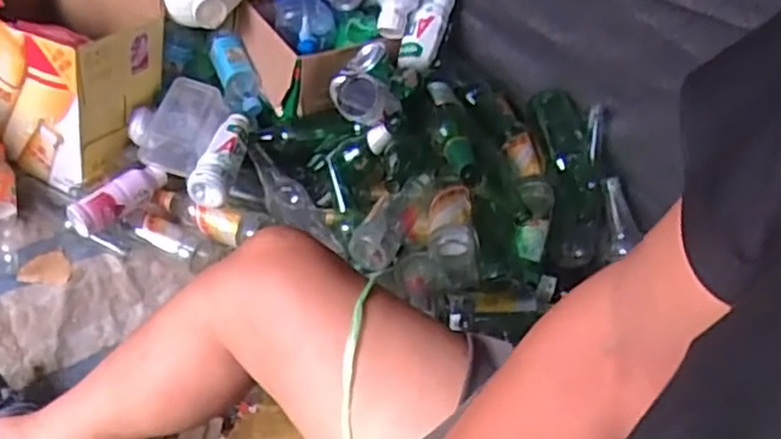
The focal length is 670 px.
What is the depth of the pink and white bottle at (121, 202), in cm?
109.6
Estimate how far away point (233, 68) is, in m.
1.168
